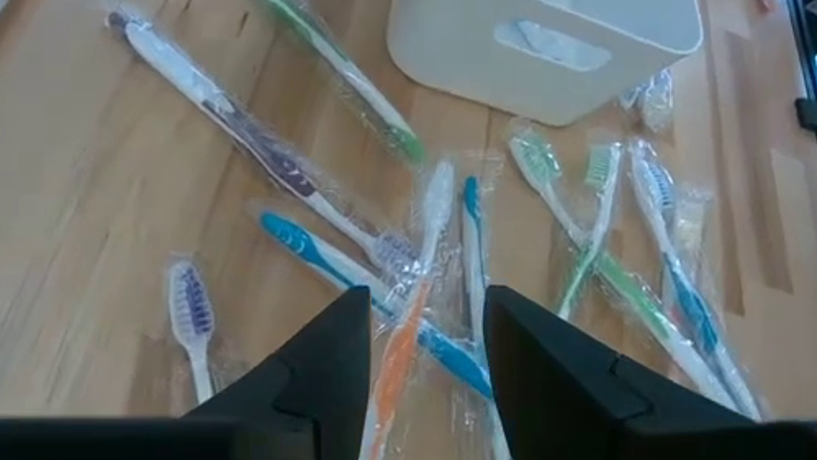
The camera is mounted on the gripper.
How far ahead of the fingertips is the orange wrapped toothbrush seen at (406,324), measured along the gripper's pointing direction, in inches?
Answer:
4.0 in
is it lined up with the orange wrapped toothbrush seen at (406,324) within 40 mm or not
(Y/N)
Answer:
N
